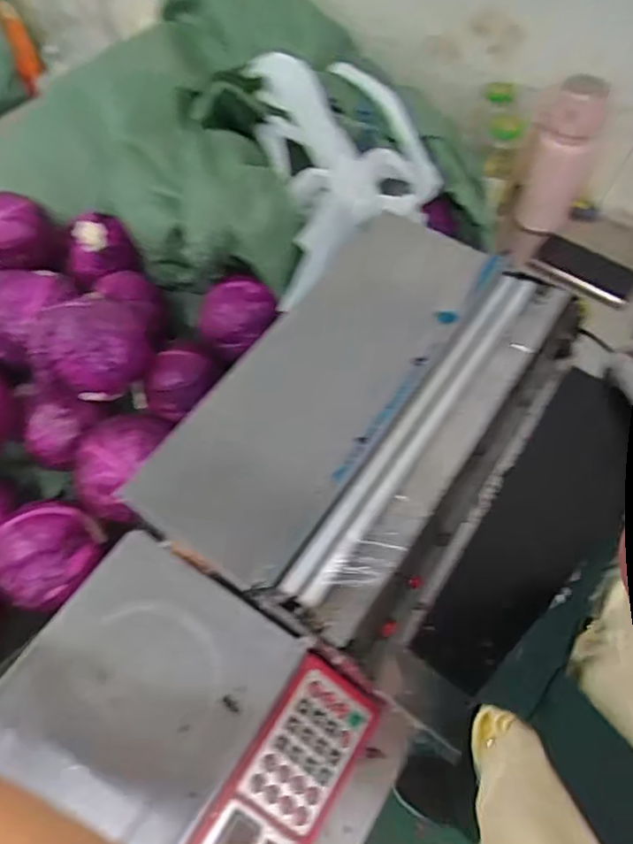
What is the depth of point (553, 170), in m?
0.781
